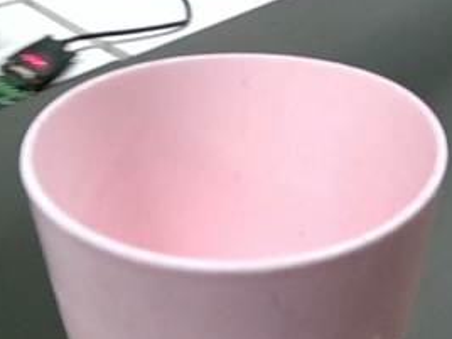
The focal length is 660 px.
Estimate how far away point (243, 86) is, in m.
0.143
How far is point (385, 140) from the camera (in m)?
0.131
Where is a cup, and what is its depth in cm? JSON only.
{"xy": [235, 203], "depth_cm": 15.4}
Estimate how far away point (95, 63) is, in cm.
53.4
